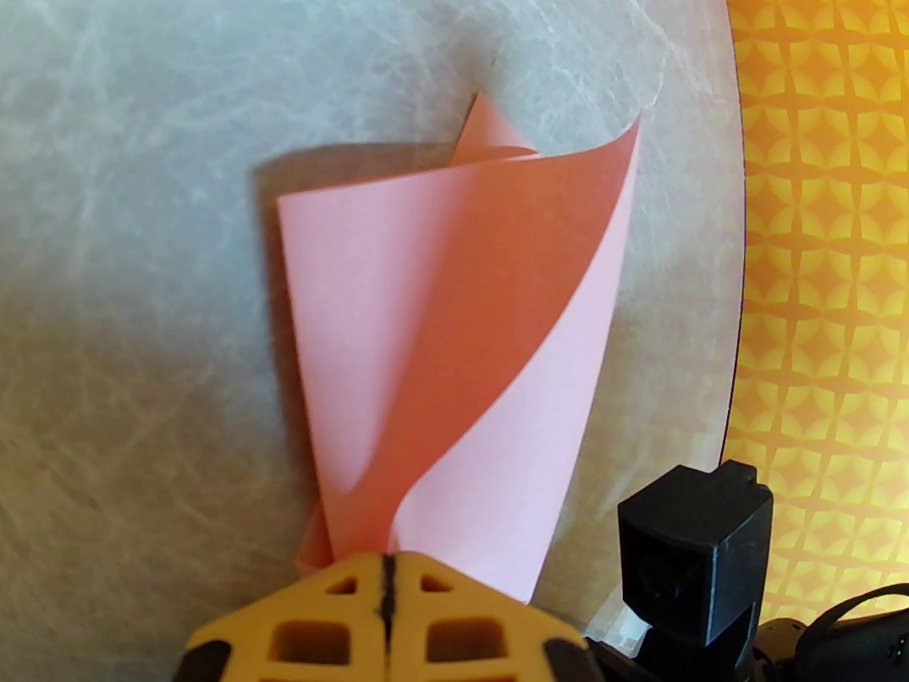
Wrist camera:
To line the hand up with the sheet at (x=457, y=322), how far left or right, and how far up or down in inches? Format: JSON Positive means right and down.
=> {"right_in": 0.8, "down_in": -1.4}
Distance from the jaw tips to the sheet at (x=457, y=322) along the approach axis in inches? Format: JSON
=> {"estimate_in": 0.7}
